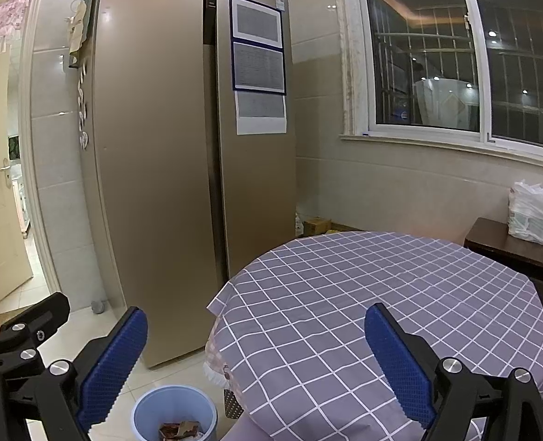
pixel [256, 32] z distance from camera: 105cm
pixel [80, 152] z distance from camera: 120cm
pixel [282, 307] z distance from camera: 40cm
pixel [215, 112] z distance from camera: 104cm
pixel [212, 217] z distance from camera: 113cm
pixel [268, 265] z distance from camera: 53cm
